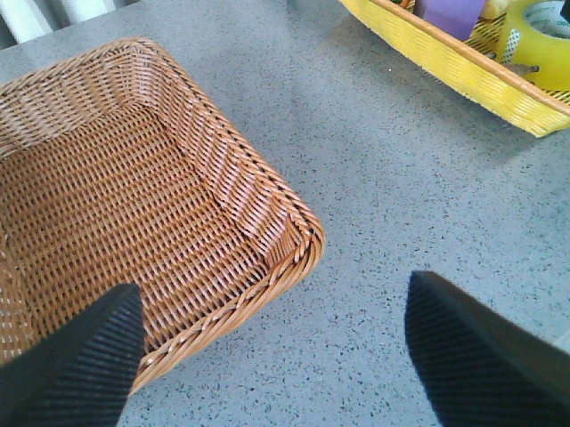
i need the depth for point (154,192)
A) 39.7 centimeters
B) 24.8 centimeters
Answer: A)
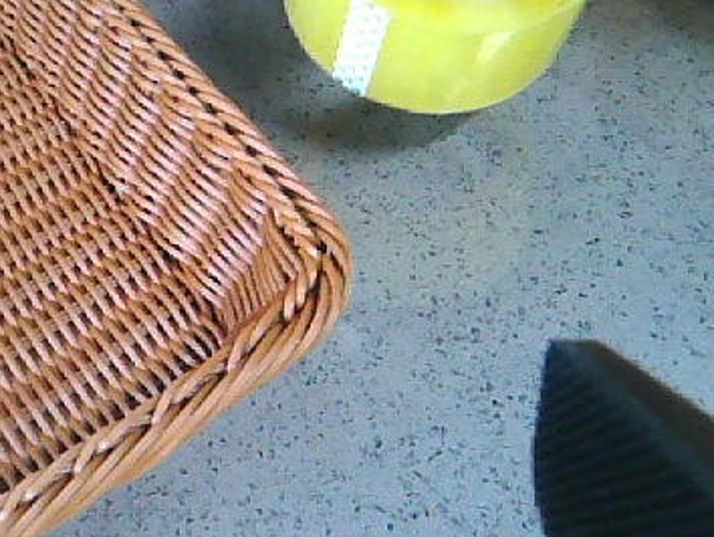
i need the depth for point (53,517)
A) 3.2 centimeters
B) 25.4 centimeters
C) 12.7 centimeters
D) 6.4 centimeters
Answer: B)
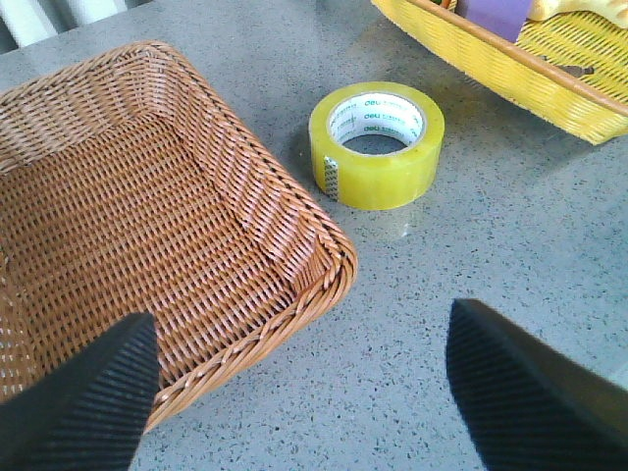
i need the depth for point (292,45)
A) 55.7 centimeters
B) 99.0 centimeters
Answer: A)
